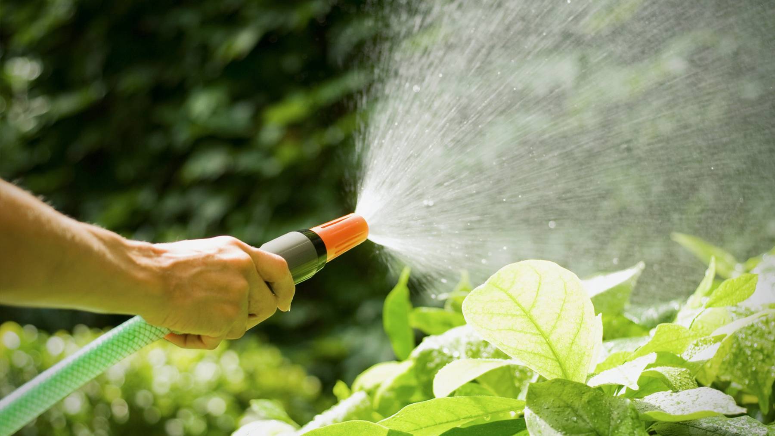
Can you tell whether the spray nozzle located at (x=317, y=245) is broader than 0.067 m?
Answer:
No.
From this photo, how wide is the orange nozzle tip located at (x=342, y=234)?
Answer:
Just about 2.4 cm.
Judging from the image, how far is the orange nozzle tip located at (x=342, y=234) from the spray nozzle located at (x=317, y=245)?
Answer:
~3.1 cm
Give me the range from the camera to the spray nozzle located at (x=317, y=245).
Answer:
I'd estimate 59.1 cm.
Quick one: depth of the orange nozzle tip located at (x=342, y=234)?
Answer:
Looks like 61.6 cm.
